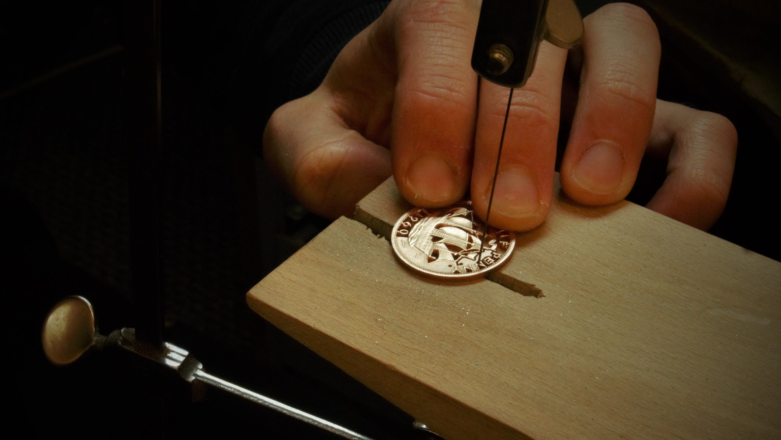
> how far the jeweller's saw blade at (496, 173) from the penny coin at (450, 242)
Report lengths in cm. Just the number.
1.8
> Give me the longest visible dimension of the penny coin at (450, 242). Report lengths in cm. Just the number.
2.5
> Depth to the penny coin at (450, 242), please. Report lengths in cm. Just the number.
18.4
